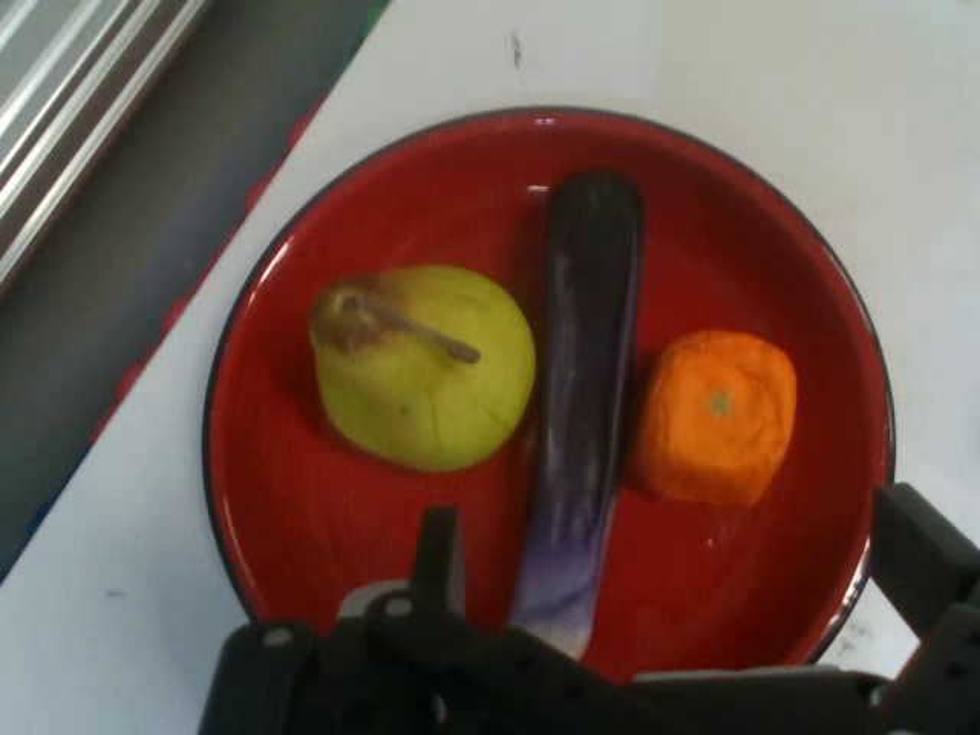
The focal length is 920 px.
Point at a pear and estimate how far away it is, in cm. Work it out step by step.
Position in the image: (423, 351)
Opposite edges: (318, 387), (533, 351)
Apparent span = √((533 − 318)² + (387 − 351)²) = 218 px
True span ≈ 7.5 cm
Distance from the camera = focal length × true span / apparent span = 920 × 7.5 / 218 = 31.7 cm
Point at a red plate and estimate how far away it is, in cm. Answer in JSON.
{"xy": [706, 585], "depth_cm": 34.3}
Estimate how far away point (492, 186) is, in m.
0.377
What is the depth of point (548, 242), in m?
0.342
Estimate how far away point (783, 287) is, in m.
0.351
